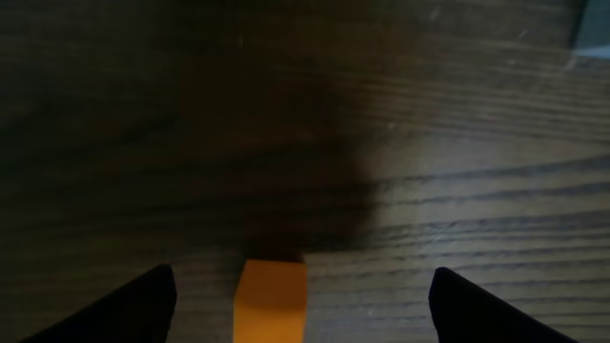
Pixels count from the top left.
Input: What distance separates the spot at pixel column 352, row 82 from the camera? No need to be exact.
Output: ~12 centimeters.
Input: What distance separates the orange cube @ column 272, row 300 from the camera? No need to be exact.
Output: ~11 centimeters.
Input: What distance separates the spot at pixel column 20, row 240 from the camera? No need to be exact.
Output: ~13 centimeters.
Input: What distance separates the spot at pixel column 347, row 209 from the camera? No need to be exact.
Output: ~13 centimeters.
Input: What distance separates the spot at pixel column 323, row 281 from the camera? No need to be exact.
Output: ~14 centimeters.
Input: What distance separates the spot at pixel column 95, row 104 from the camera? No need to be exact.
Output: ~12 centimeters.
